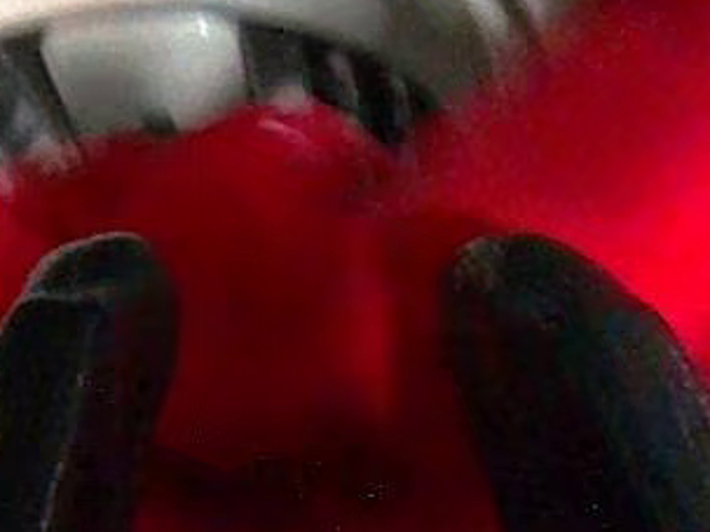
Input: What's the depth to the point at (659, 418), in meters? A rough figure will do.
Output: Roughly 0.07 m.
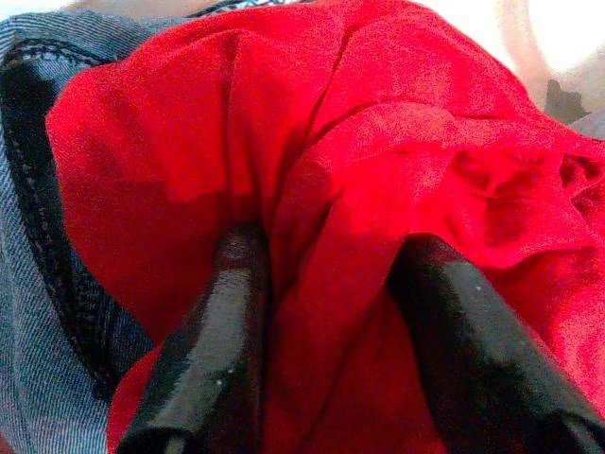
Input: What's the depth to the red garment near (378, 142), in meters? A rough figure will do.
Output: Roughly 0.08 m.
